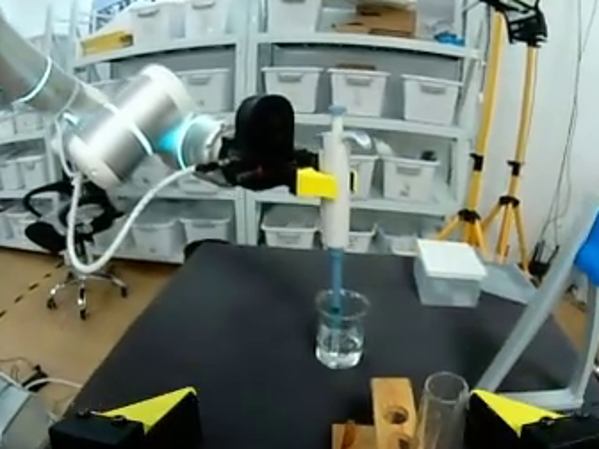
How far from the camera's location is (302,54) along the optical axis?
6.958 ft

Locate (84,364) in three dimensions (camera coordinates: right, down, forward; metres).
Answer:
(-1.004, 0.605, 1.437)

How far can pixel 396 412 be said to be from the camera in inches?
10.75

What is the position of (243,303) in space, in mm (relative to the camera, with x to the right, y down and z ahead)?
(-90, 124, 585)

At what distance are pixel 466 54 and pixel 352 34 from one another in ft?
1.829

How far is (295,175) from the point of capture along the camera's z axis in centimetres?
40.9

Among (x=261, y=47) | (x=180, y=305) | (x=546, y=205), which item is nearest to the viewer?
(x=180, y=305)

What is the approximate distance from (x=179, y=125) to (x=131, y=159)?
0.087m

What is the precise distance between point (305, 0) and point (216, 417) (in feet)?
6.016

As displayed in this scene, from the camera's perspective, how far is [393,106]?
2.014m

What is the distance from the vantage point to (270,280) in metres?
0.657

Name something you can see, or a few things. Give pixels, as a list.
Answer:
- tube [432,444]

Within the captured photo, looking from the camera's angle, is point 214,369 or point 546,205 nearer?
point 214,369

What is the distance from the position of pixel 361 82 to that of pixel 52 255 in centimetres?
250.0

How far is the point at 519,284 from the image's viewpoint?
1.868ft

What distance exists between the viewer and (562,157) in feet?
6.803

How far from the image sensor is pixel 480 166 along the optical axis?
1648 mm

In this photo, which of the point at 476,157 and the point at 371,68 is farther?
the point at 371,68
